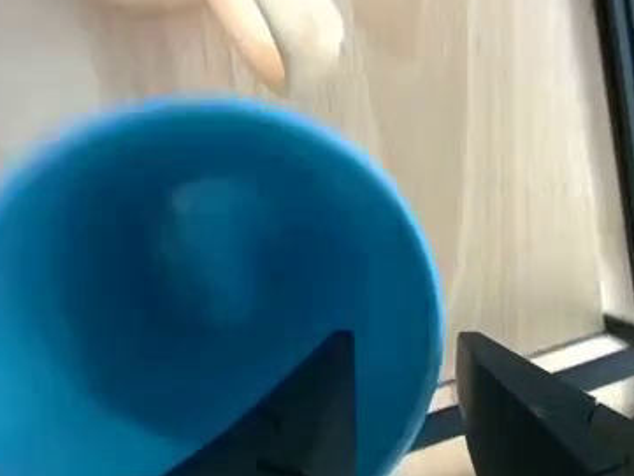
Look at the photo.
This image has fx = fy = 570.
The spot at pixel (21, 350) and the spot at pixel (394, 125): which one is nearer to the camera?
the spot at pixel (21, 350)
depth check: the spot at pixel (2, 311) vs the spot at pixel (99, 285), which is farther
the spot at pixel (99, 285)
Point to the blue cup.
(187, 287)
